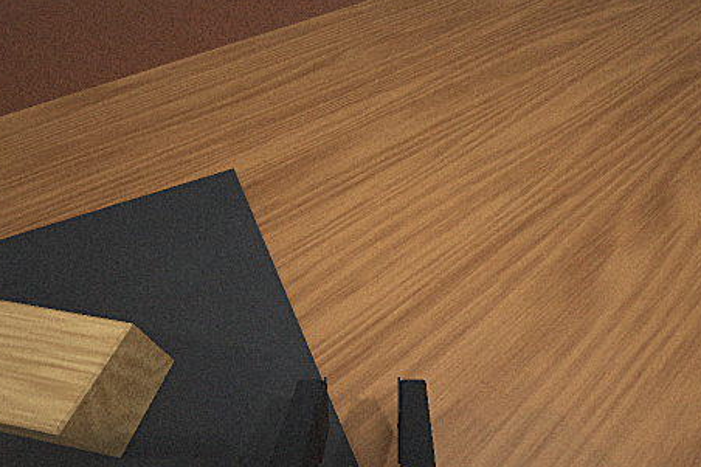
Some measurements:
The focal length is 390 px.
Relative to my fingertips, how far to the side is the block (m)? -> 0.111 left
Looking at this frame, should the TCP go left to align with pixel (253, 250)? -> yes
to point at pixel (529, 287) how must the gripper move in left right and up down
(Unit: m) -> 0.078 right, 0.009 up
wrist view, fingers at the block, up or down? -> up
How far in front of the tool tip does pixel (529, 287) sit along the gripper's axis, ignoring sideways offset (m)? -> 0.070
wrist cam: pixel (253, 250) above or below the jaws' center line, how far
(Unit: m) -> 0.022 up
